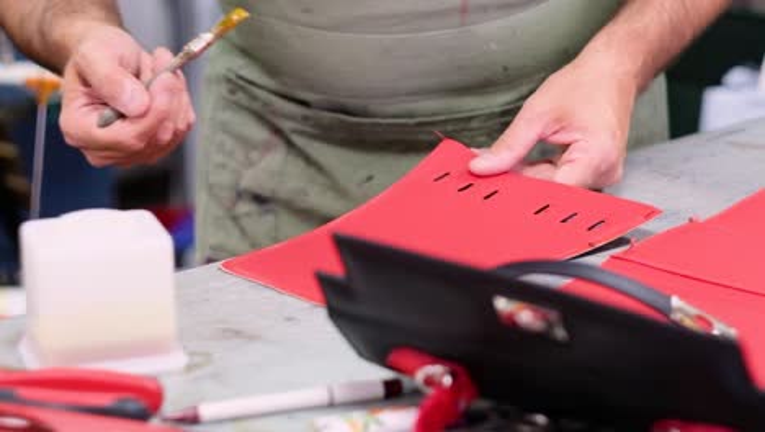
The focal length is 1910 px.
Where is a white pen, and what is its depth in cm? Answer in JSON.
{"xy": [290, 401], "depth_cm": 116.9}
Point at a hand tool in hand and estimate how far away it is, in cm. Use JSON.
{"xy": [185, 56], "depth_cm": 143.8}
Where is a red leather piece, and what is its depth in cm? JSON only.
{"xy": [455, 225], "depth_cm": 140.3}
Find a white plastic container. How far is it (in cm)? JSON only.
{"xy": [100, 293], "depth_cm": 117.7}
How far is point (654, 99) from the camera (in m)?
1.843
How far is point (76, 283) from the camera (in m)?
1.171
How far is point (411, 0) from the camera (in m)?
1.626
